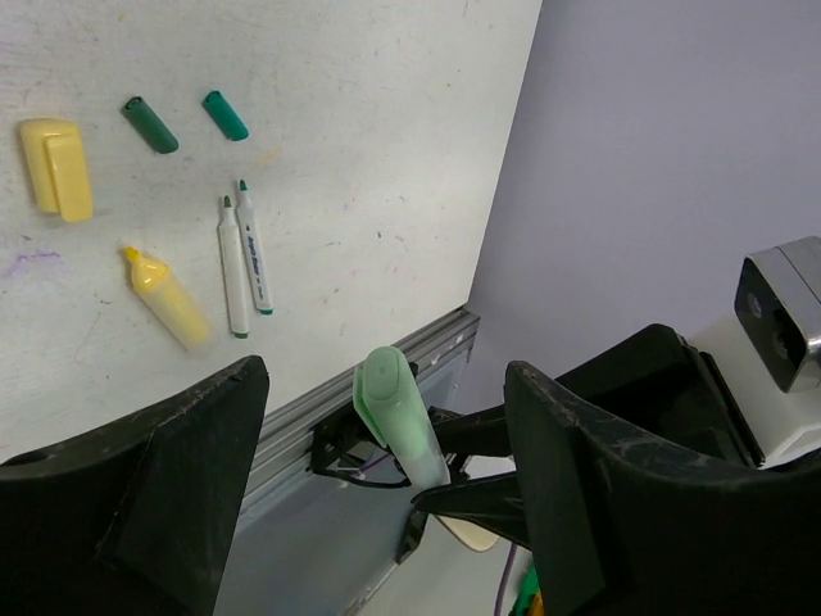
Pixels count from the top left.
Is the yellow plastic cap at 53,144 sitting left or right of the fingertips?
Left.
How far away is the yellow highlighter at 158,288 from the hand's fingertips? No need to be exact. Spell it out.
Twenty-one centimetres.
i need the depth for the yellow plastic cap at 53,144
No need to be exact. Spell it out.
Twenty-two centimetres.
